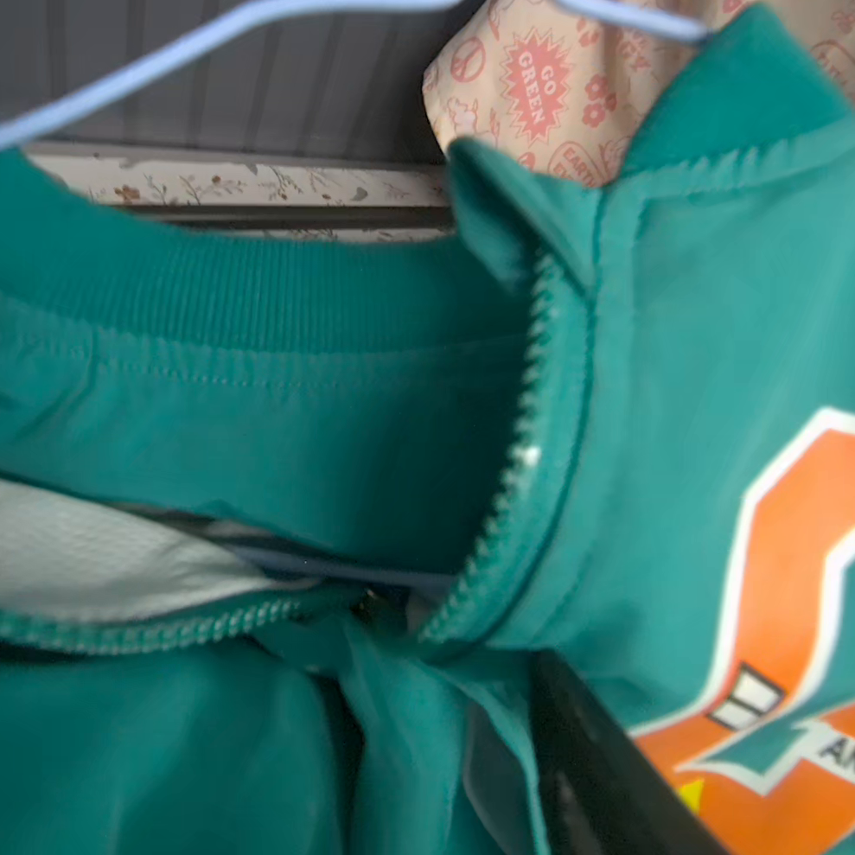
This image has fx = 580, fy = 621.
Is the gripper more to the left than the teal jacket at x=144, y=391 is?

no

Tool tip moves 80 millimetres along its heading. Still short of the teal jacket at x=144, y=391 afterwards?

no

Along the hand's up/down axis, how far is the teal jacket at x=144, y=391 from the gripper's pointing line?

28 millimetres up

